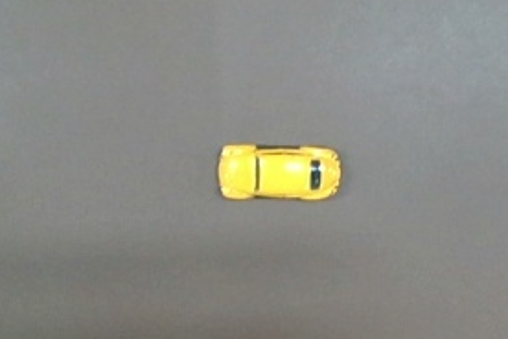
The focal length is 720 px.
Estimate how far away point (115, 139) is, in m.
0.639
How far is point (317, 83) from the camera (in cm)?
63.2
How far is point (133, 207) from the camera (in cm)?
64.6
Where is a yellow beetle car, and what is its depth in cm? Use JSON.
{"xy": [254, 172], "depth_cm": 61.0}
